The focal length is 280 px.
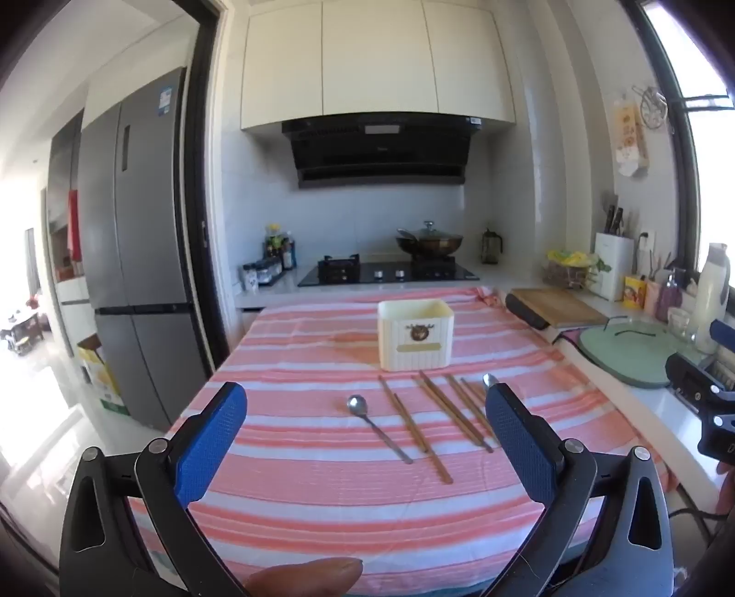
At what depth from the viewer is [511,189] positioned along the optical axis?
119.9cm

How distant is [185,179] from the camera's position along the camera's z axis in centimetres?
83.1

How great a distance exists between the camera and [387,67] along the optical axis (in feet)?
3.06

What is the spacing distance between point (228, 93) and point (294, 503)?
1.36 m

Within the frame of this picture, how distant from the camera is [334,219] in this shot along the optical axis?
1.53 metres

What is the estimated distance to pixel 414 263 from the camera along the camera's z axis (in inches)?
51.71

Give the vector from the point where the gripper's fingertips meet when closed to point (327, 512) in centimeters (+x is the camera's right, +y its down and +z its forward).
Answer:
(-4.8, 23.0, 15.6)

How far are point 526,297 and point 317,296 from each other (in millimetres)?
735

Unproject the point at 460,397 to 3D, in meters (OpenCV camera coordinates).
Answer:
(0.185, 0.183, 0.509)

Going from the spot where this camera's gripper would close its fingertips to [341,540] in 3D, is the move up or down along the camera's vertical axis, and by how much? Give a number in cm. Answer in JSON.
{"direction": "down", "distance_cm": 24.1}

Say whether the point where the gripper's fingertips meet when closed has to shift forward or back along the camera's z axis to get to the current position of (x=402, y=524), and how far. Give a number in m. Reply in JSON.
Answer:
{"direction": "forward", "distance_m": 0.134}

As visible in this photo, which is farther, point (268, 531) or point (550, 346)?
point (550, 346)

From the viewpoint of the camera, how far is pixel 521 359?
0.61 m

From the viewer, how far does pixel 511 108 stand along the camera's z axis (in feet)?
3.17

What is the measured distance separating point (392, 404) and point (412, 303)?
10.75 inches

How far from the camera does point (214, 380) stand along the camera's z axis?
59.0 cm

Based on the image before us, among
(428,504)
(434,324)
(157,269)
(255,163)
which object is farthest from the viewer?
(255,163)

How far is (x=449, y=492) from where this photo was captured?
30.7 cm

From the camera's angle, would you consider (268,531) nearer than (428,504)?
Yes

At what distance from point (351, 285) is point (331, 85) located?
0.90 meters

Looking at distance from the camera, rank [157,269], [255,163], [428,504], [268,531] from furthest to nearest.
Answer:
1. [255,163]
2. [157,269]
3. [428,504]
4. [268,531]

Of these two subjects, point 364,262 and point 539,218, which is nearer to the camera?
point 539,218

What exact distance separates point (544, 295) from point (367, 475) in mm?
816

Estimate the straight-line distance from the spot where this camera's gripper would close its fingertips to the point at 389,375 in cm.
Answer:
49.3

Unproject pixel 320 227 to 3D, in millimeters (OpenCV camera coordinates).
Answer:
(-251, -429, 1545)

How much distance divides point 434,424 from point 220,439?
1.421ft

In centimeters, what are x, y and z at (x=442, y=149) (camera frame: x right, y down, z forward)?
(38.6, -77.6, 123.5)
